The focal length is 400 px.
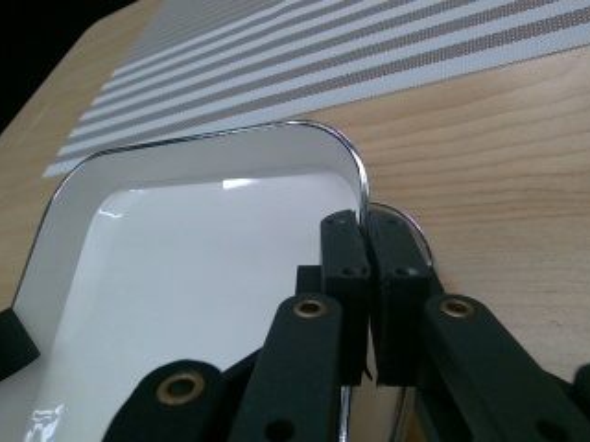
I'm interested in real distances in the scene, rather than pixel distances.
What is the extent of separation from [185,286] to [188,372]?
10.9 cm

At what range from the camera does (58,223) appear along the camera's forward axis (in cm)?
18.5

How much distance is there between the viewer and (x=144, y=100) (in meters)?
0.366

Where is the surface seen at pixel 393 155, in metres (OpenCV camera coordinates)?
(0.046, -0.030, 0.184)

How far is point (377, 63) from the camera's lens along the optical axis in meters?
0.229

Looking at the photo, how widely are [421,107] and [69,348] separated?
19.0 centimetres

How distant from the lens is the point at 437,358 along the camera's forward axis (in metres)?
0.062

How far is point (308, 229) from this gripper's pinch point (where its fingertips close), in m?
0.038

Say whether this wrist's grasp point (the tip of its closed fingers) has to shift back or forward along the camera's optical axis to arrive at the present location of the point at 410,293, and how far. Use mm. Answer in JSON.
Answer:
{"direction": "back", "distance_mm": 39}

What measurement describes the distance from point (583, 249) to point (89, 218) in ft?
0.664

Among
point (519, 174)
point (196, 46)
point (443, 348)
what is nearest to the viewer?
point (443, 348)

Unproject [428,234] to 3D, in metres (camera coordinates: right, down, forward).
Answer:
(0.052, 0.005, 0.152)

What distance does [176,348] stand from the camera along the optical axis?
0.479 ft

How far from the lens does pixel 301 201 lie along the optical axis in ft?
0.516

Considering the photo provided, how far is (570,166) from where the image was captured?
0.451 ft

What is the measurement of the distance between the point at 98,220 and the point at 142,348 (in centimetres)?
7.2

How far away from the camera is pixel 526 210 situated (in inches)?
5.40

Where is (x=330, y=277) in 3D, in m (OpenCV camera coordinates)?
(0.007, 0.010, 0.074)

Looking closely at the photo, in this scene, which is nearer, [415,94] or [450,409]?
[450,409]

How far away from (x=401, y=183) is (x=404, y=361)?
11.1cm

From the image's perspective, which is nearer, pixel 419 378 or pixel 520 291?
pixel 419 378

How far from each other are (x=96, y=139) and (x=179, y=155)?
231mm

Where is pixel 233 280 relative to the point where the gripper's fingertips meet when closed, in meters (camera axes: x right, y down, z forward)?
(-0.041, 0.016, 0.040)

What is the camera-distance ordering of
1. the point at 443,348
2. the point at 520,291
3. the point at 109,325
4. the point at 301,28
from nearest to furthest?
1. the point at 443,348
2. the point at 520,291
3. the point at 109,325
4. the point at 301,28

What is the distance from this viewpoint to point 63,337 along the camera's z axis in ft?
0.579

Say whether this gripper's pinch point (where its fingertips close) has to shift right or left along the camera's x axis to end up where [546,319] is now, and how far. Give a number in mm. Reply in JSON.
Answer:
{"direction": "right", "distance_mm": 59}

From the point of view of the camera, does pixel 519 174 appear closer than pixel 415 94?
Yes
